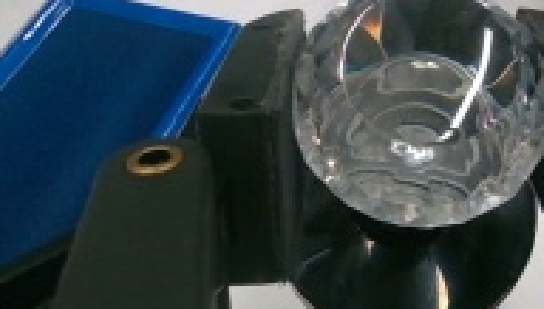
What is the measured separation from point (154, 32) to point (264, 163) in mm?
181

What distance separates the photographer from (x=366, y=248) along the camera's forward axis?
10.6 cm

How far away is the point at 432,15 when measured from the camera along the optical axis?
94 mm

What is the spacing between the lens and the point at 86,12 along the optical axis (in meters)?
0.26

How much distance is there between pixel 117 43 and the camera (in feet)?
0.82

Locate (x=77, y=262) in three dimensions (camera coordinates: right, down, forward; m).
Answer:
(-0.019, 0.010, 0.066)

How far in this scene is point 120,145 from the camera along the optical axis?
0.22 meters

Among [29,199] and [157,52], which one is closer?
[29,199]

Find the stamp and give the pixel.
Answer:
[420,126]

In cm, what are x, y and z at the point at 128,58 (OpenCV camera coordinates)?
(-5.3, -3.7, 24.4)

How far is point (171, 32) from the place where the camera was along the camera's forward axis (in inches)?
9.76

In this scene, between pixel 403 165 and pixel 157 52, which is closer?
pixel 403 165

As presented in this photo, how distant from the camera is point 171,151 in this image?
0.270ft

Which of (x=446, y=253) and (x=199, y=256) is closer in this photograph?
(x=199, y=256)

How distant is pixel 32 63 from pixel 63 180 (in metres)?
0.06

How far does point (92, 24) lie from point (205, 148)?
0.19 m

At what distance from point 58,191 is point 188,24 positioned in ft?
0.26

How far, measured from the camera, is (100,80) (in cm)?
24.0
